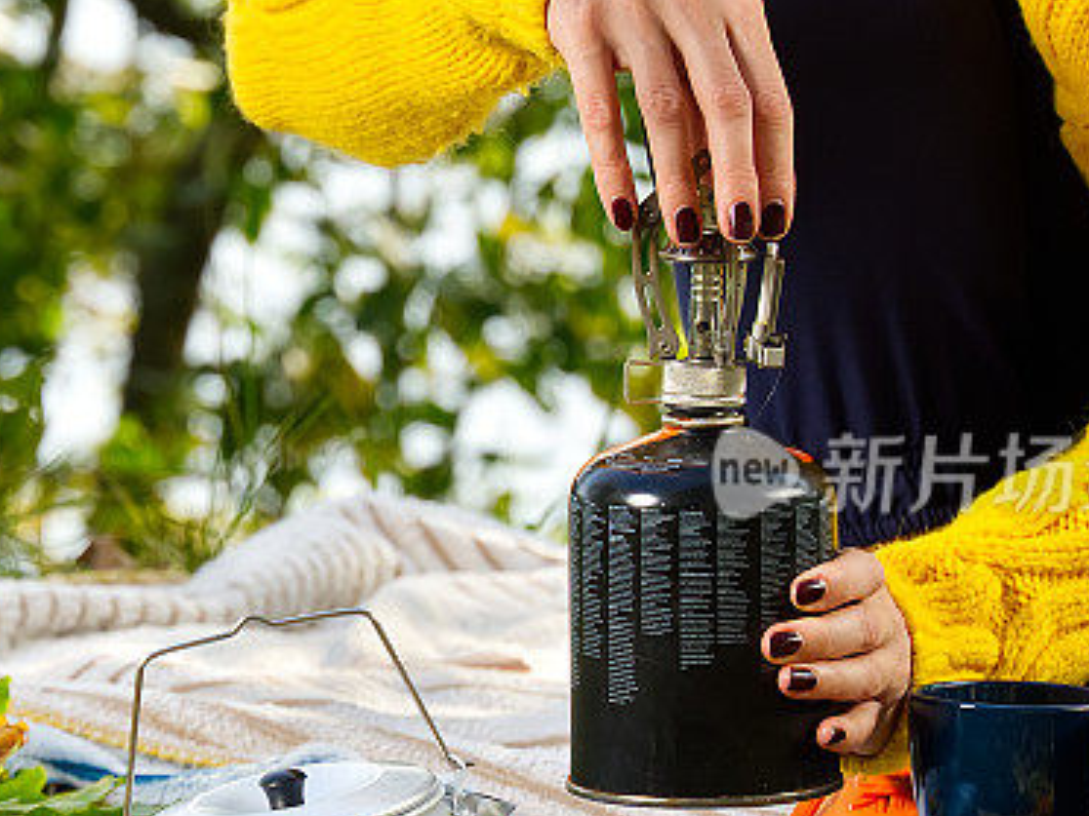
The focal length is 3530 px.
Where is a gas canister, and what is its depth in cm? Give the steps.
Pixel: (698, 554)
Edges: (686, 805), (709, 238)
Apparent size = √((709 - 686)² + (805 - 238)²) = 567 px
Actual size ≈ 22.1 cm
Depth = focal length · actual size / apparent size = 3530 · 22.1 / 567 = 137.6 cm
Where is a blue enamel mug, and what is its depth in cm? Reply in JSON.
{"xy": [1008, 802], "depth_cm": 139.2}
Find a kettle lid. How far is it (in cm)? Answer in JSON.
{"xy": [288, 811], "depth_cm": 138.0}
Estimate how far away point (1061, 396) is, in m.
1.701
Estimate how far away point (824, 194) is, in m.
1.621
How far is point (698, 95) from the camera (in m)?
1.367
